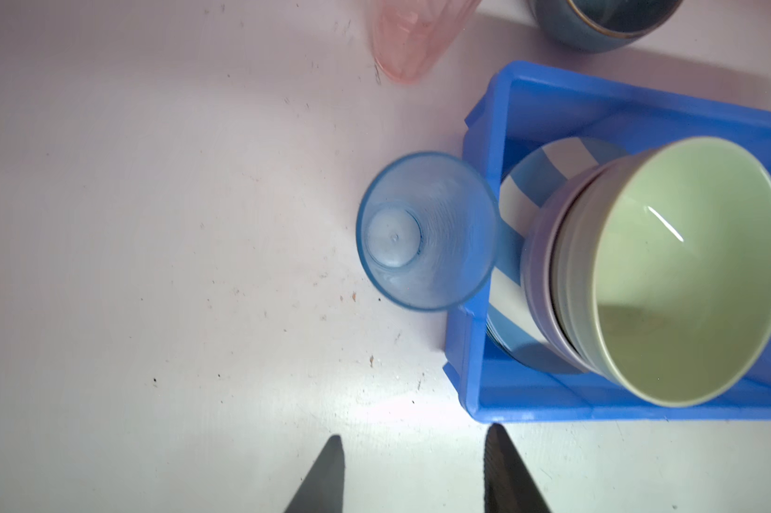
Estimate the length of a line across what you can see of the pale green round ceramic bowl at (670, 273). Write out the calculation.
True span ≈ 15.5 cm
Edges: (608, 378), (743, 148)
Span in the image = √((743 - 608)² + (378 - 148)²) = 267 px
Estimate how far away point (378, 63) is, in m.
0.29
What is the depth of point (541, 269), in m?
0.22
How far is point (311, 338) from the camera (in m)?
0.31
